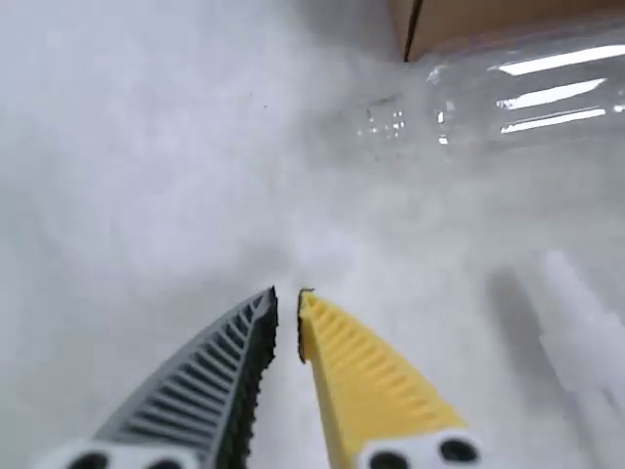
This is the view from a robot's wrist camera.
(1) I want to know how far the point at (90, 266) is from the camera.
a: 13.0 inches
b: 6.0 inches
c: 28.0 inches
d: 60.2 inches
Solution: b
(2) For this image, determine the depth of the point at (208, 130).
a: 6.3 inches
b: 10.9 inches
Solution: a
(3) What distance is there between the point at (90, 266) and the point at (600, 308)?
a: 6.7 inches
b: 3.2 inches
Solution: a
(4) Judge whether the point at (69, 63) lies more than 12 inches away from the camera.
a: No
b: Yes
Solution: a
(5) Less than 7.3 inches between the lens and the point at (600, 308)?
a: No
b: Yes
Solution: b
(6) Please tell me the depth of the point at (79, 118) as seen from the camera.
a: 6.5 inches
b: 4.2 inches
Solution: a
